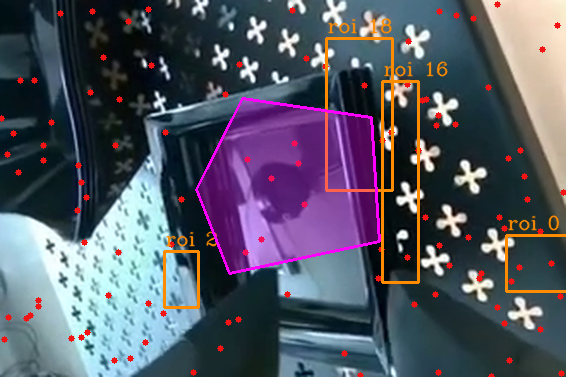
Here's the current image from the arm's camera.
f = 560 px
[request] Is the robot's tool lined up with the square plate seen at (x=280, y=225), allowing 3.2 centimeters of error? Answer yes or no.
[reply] yes
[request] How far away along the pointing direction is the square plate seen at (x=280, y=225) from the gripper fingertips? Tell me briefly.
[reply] Looks like 3.4 centimeters.
